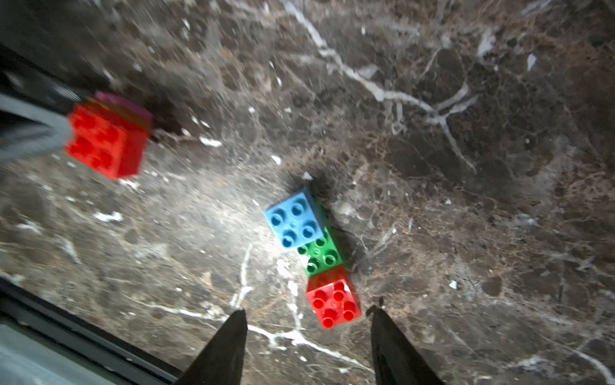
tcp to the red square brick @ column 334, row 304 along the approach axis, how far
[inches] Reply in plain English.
In the gripper's forward direction, the gap from the tips to the red square brick @ column 334, row 304 measures 1.8 inches.
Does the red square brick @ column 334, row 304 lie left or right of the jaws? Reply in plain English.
Aligning the TCP with the red square brick @ column 334, row 304 requires a shift to the right.
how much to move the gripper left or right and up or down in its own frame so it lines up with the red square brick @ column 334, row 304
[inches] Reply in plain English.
The alignment correction needed for the red square brick @ column 334, row 304 in the gripper's own frame is 0.8 inches right and 1.9 inches down.
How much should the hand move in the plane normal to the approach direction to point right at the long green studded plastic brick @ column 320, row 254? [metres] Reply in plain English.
To center the long green studded plastic brick @ column 320, row 254 on the tool axis, the gripper moves 0.012 metres right and 0.026 metres down.
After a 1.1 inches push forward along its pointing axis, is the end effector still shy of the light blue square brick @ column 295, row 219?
yes
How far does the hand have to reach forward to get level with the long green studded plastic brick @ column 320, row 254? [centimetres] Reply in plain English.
Counting only the direction the gripper points, the long green studded plastic brick @ column 320, row 254 is ahead of the jaw tips by 7.2 centimetres.
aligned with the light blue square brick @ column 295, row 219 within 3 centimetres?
yes
